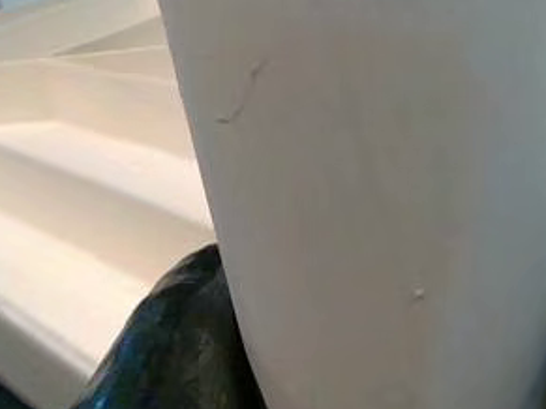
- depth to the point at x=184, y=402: 6.3 centimetres
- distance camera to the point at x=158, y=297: 7.8 centimetres
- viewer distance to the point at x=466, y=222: 6.1 centimetres
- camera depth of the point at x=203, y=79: 6.4 centimetres
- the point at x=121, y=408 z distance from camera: 6.5 centimetres
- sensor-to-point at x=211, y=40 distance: 6.2 centimetres
